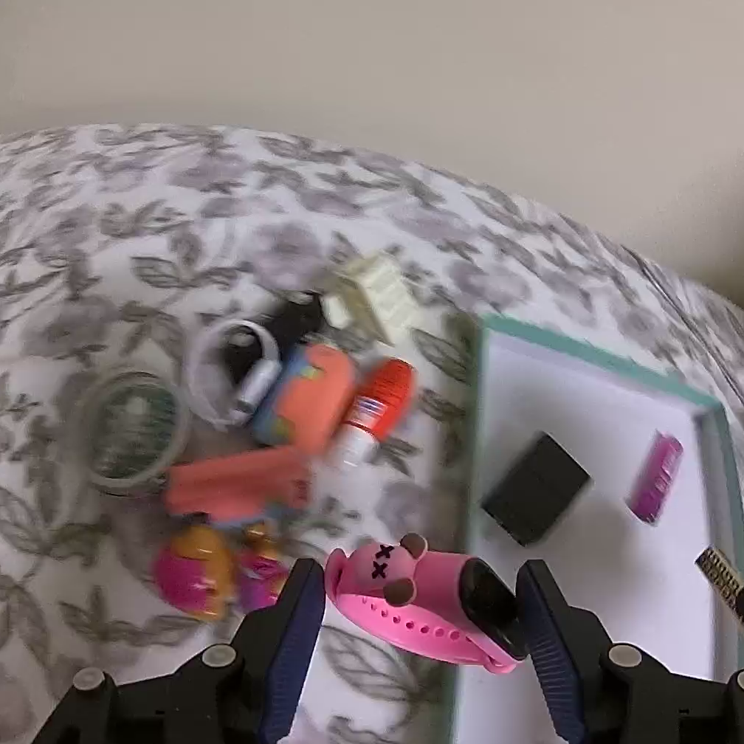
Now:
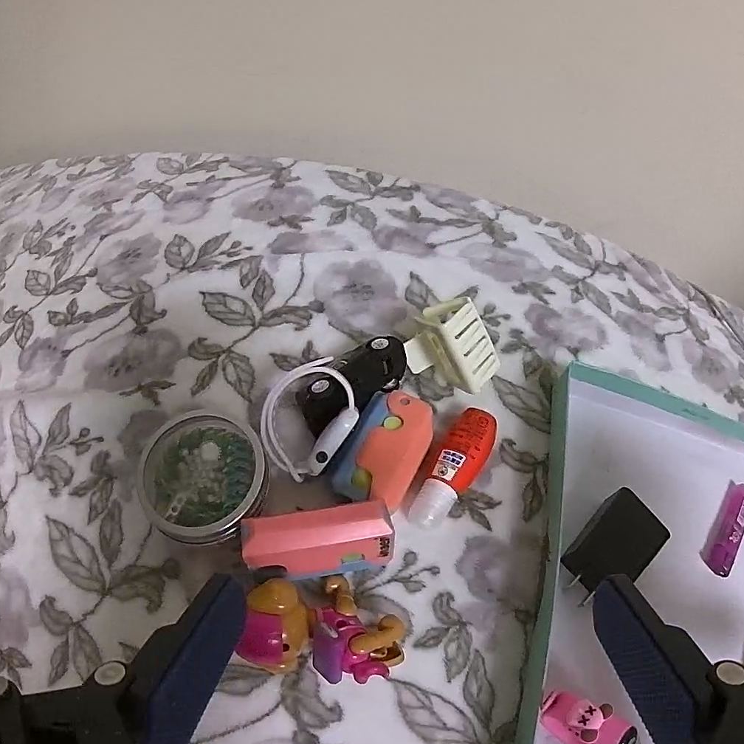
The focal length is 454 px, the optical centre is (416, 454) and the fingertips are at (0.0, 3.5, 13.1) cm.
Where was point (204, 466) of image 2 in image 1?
[132, 421]
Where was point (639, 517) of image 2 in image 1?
[560, 464]
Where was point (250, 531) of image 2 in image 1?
[174, 479]
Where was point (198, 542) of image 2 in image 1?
[125, 494]
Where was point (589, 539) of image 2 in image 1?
[508, 484]
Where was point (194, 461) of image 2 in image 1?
[122, 416]
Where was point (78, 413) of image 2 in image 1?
[16, 380]
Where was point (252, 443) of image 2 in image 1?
[177, 396]
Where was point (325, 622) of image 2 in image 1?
[247, 566]
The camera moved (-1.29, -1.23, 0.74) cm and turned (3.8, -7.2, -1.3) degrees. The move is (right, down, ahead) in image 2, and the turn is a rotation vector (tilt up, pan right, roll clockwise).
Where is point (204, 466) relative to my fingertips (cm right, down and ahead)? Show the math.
Same point in image 1: (132, 421)
Lens distortion: too large to triangulate
Depth ≈ 21.0 cm
Right of the camera ≈ -10.6 cm
Down from the camera ≈ 0.6 cm
Offset = (right, down, depth) − fingertips = (-10.6, 0.6, 21.0) − (0.0, 3.5, 13.1) = (-10.6, -2.9, 7.9) cm
Between the fingers? no
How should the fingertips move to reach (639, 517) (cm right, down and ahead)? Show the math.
Same point in image 1: (560, 464)
Lens distortion: too large to triangulate
Depth ≈ 23.0 cm
Right of the camera ≈ 12.4 cm
Down from the camera ≈ 3.6 cm
Offset = (right, down, depth) − fingertips = (12.4, 3.6, 23.0) − (0.0, 3.5, 13.1) = (12.4, 0.1, 9.9) cm
Between the fingers? no
